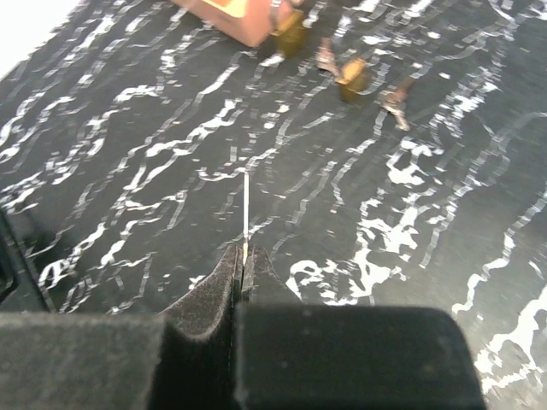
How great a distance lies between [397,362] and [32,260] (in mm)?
460

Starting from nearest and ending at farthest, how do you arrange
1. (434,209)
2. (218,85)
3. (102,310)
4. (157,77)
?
1. (434,209)
2. (102,310)
3. (218,85)
4. (157,77)

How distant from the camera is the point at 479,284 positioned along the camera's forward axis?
0.255 metres

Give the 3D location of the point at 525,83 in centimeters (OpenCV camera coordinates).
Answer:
(20.3, -9.8, 30.1)

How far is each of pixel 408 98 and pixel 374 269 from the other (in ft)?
0.511

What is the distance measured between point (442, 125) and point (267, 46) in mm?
207

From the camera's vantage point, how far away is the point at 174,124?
40.7 cm

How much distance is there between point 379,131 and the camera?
1.067 ft

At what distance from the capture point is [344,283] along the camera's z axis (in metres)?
0.284

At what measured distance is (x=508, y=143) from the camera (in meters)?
0.286

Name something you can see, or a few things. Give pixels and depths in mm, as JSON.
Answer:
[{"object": "key", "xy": [244, 214], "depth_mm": 329}]

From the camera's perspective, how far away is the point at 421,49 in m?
0.343

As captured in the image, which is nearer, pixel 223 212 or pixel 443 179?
pixel 443 179

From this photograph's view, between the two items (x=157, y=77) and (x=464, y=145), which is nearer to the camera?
(x=464, y=145)

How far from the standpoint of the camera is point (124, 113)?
44.2 cm

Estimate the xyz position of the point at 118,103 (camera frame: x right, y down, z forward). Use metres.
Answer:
(-0.191, -0.125, 0.452)

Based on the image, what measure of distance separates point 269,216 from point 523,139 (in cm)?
20.7

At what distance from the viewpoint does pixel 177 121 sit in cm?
40.8
